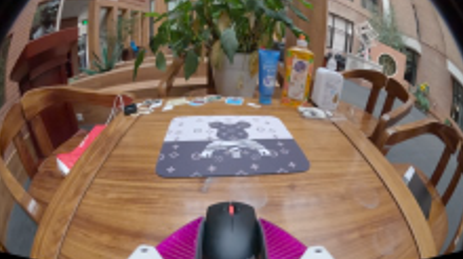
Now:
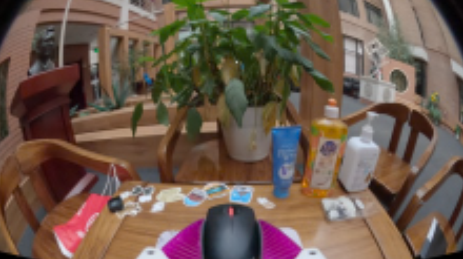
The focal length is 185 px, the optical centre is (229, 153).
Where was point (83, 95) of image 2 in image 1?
[70, 65]
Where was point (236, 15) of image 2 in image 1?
out of view
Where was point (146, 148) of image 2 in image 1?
hidden
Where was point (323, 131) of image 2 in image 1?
[295, 54]
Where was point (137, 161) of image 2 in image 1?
hidden
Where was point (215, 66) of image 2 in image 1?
[211, 20]
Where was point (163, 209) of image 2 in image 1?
[172, 109]
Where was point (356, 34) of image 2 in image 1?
[347, 15]
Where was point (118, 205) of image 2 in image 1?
[133, 109]
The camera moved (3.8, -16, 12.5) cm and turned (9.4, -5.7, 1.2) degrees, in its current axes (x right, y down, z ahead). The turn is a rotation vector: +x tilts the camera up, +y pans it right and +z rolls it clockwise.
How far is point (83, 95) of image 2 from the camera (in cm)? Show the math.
Match in image 1: (70, 65)
Lens distortion: too large to triangulate
Depth ≈ 415.1 cm
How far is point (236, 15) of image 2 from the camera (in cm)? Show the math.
Match in image 1: out of view, so can't triangulate
Depth ≈ 71.7 cm
